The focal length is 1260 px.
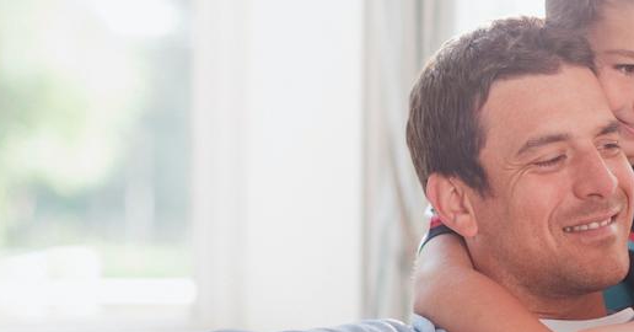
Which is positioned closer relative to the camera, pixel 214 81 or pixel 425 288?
pixel 425 288

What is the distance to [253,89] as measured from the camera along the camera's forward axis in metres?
3.51

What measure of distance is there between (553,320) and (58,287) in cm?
232

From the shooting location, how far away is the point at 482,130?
1489mm

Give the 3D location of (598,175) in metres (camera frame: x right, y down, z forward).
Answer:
(0.32, 0.01, 1.42)

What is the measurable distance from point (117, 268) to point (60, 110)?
1.55 feet

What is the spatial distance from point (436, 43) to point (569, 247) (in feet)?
6.43

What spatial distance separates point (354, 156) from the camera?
11.3ft

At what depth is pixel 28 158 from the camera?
11.8ft

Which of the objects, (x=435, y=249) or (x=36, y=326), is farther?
(x=36, y=326)

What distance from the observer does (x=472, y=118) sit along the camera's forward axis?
4.92 feet

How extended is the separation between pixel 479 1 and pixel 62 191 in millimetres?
1285

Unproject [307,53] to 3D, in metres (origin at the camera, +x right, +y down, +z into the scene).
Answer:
(-0.02, -0.31, 3.45)

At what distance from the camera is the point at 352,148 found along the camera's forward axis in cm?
345

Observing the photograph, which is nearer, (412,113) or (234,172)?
(412,113)

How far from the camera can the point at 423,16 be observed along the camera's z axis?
3377mm

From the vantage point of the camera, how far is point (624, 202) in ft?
4.74

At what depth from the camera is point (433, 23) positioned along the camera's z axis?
11.1 feet

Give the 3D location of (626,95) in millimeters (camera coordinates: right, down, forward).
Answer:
(399, -91, 1603)

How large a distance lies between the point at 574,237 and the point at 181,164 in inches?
93.8

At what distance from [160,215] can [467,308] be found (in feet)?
7.72
